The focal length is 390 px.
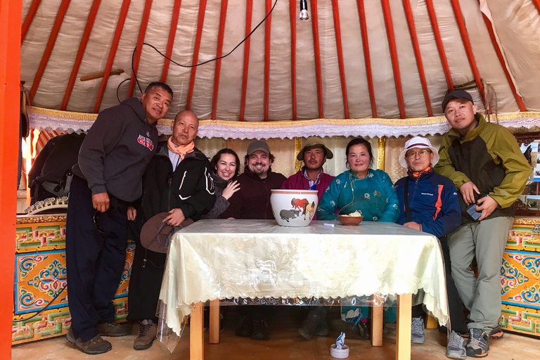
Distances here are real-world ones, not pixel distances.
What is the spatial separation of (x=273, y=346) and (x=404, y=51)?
94.5 inches

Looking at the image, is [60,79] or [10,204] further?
[60,79]

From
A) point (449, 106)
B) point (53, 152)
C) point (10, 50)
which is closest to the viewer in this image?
point (10, 50)

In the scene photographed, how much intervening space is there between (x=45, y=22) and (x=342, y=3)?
208 cm

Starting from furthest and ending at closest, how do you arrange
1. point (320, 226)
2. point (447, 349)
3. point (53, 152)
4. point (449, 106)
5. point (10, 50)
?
point (53, 152), point (449, 106), point (447, 349), point (320, 226), point (10, 50)

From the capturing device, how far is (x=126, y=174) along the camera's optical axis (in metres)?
2.40

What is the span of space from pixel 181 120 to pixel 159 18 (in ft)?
2.76

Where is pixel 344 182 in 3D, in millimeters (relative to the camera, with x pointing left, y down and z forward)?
(-511, 17, 2662)

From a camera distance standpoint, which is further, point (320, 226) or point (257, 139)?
point (257, 139)

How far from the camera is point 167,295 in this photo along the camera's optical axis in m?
1.56

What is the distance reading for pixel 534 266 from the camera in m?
2.58

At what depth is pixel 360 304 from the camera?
1717 mm

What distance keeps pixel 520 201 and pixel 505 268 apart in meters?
0.66

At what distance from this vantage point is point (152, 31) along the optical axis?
2936mm

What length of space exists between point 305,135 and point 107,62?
66.8 inches

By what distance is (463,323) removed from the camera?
2.38 m

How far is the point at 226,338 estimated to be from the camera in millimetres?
2416

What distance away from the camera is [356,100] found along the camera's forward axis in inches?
134

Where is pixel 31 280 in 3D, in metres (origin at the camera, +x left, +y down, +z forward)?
(1.47, 0.62, 2.38)

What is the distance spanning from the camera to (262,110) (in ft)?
11.5

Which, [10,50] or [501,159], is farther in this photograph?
[501,159]

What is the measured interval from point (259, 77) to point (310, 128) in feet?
2.02

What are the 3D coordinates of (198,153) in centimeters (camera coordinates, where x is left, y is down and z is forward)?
(48, -18, 261)
